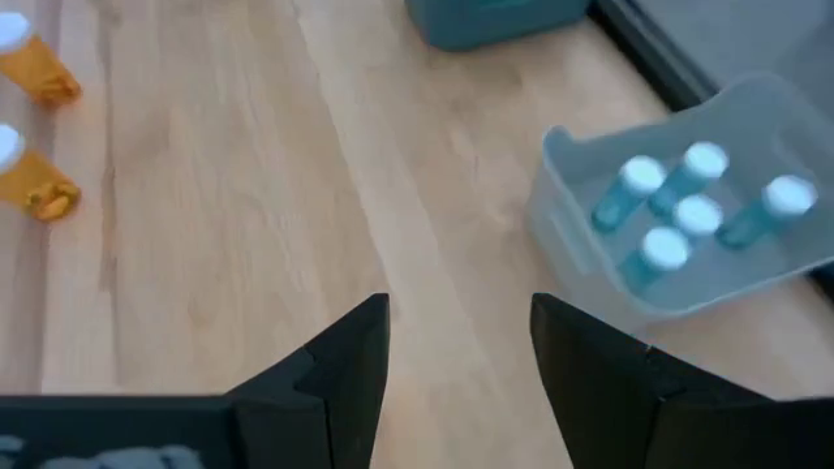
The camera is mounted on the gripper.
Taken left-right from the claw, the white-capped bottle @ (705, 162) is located 18 centimetres to the right.
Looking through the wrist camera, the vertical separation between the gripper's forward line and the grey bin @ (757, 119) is 3 centimetres up.
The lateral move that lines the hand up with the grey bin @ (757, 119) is 24 centimetres to the right.
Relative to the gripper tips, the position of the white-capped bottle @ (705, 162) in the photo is higher.
